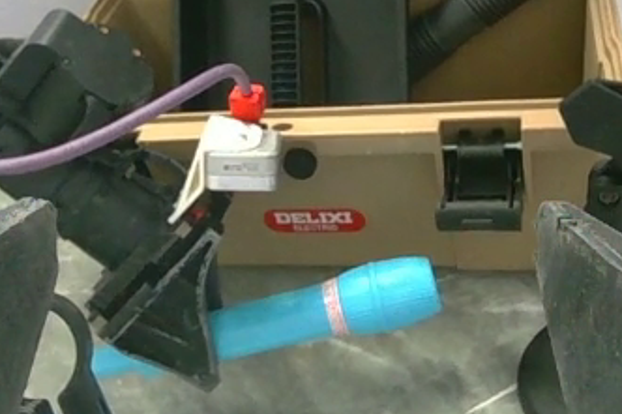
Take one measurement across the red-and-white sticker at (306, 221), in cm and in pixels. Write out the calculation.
Actual size ≈ 7.7 cm
Edges: (265, 221), (364, 221)
Apparent size = 364 - 265 = 99 px
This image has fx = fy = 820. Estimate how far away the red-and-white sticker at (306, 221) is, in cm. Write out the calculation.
Distance = focal length * actual size / apparent size = 820 * 7.7 / 99 = 63.8 cm
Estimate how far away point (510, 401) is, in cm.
54.2
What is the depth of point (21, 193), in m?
0.472
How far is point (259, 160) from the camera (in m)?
0.460
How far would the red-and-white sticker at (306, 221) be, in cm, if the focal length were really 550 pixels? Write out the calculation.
Distance = focal length * actual size / apparent size = 550 * 7.7 / 99 = 42.8 cm
